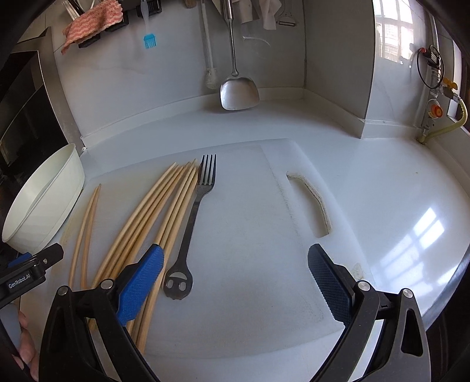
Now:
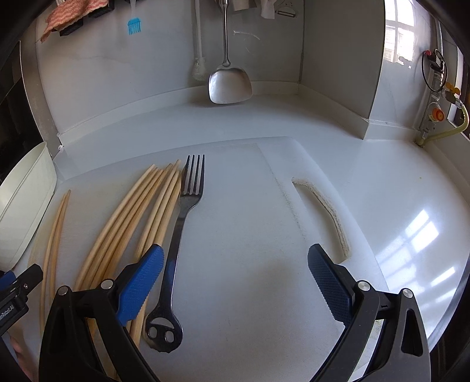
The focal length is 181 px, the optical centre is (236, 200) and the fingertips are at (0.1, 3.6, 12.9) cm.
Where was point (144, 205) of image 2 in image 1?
[168, 194]
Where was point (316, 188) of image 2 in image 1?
[306, 180]
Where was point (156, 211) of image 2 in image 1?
[177, 199]
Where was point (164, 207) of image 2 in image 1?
[183, 196]
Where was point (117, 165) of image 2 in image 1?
[142, 163]
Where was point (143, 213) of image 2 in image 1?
[166, 200]
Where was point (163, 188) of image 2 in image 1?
[183, 181]
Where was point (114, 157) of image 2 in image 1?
[139, 157]
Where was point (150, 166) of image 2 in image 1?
[172, 163]
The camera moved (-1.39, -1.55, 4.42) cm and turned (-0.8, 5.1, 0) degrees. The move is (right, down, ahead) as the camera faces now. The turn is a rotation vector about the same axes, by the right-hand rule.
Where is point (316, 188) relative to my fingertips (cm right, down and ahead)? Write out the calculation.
In image 1: (306, 180)
Lens distortion: small
With the camera's turn undone = (306, 180) rotated by (0.8, -5.1, 0) degrees = (288, 178)
Parallax in x = 288 - 316 = -28 px
Pixels from centre = 288 - 236 = 52 px
Depth = (focal length * move right - pixels from centre * move ahead) / parallax = (181 * (-1.39) - 52 * 4.42) / (-28) = (-251.59 - 229.84) / (-28) = -481.43 / (-28) = 17.2 cm
Right of the camera ≈ 8.2 cm
Down from the camera ≈ -1.2 cm
Offset = (right, down, depth) - fingertips = (8.2, -1.2, 17.2) - (0.1, 3.6, 12.9) = (8.1, -4.8, 4.3) cm
If I closed now, would that point be between the fingertips? no
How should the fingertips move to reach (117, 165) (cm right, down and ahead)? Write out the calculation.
In image 1: (142, 163)
Lens distortion: too large to triangulate
Depth by eye ≈ 20.8 cm
Right of the camera ≈ -16.5 cm
Down from the camera ≈ -4.9 cm
Offset = (right, down, depth) - fingertips = (-16.5, -4.9, 20.8) - (0.1, 3.6, 12.9) = (-16.6, -8.5, 7.9) cm
If I closed now, would that point be between the fingertips? no
